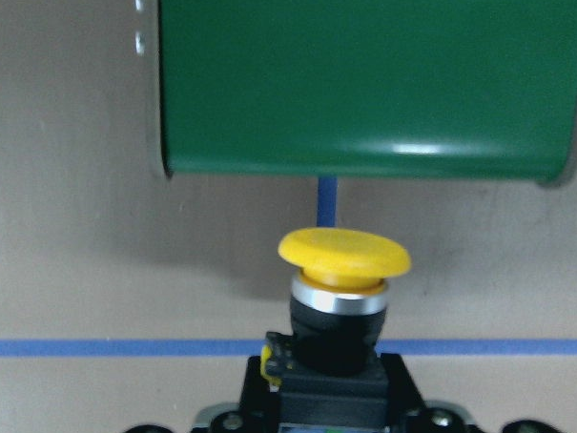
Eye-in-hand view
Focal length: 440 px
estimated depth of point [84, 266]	233 millimeters
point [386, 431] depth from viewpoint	126 millimeters
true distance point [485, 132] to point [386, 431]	107 millimeters
